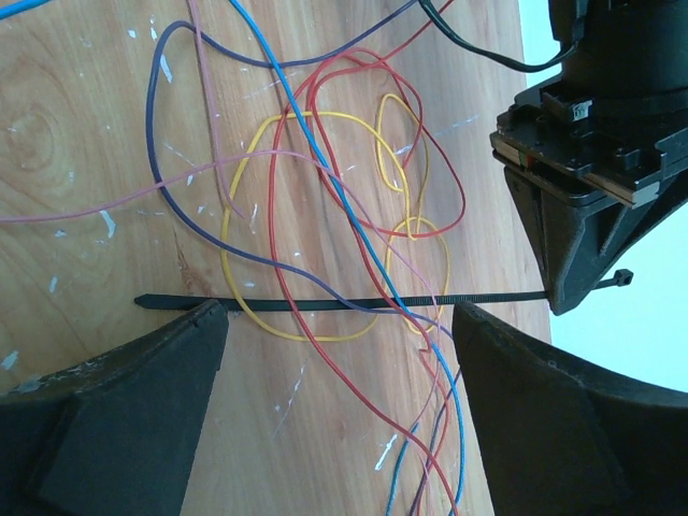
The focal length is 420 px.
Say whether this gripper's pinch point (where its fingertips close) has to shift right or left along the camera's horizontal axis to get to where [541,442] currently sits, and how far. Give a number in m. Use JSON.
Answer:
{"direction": "right", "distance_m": 0.048}

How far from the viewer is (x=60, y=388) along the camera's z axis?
73mm

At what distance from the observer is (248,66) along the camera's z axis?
17.0 centimetres

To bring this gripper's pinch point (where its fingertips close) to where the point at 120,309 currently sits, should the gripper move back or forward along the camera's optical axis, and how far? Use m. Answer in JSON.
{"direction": "back", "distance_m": 0.021}

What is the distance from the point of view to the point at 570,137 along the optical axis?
0.155 m

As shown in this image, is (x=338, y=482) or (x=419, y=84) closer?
(x=338, y=482)

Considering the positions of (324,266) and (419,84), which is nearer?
(324,266)

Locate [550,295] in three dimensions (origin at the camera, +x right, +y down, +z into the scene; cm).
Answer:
(10.3, 1.9, 20.3)

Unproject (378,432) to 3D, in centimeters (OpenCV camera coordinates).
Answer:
(2.1, 10.0, 23.5)

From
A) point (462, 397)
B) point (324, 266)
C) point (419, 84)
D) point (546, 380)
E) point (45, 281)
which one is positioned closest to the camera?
point (546, 380)

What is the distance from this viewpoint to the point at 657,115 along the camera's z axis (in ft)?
0.459

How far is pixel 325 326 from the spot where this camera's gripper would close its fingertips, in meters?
0.055

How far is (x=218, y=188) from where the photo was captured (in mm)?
157

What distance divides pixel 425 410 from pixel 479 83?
290 mm

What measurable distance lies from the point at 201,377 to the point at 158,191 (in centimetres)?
6.2

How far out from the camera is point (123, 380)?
0.082 metres

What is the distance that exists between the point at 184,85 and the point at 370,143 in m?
0.116

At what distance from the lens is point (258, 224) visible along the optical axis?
17.2cm

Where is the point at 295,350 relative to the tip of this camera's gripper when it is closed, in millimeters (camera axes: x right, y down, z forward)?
(-14, 23, 37)

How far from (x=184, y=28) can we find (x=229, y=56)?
0.020m

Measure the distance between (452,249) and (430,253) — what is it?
36 millimetres

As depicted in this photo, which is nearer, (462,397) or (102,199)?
(102,199)

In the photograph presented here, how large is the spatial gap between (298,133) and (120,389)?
0.140 metres

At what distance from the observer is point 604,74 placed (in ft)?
0.469

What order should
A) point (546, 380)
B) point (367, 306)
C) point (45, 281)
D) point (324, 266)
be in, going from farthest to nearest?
point (367, 306) → point (324, 266) → point (45, 281) → point (546, 380)

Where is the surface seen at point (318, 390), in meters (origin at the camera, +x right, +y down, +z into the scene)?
(-0.011, 0.064, 0.197)

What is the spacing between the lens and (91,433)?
7.1 cm
